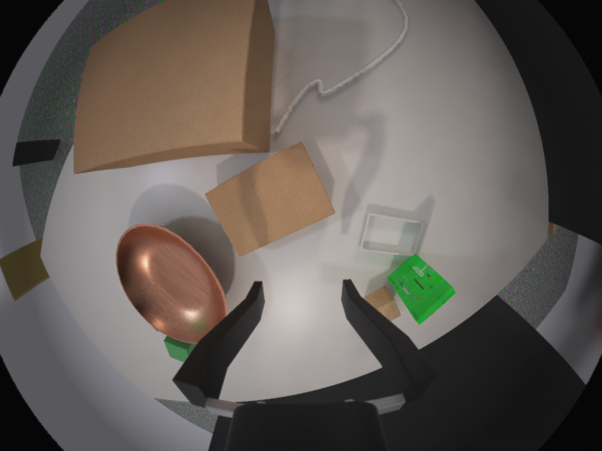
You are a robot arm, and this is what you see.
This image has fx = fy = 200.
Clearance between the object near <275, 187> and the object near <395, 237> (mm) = 36
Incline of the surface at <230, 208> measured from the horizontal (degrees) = 0
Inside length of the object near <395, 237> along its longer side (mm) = 64
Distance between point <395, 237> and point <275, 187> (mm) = 139
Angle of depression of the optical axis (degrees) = 74
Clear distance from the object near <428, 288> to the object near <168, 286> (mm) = 176
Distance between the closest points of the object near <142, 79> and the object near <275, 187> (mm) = 7
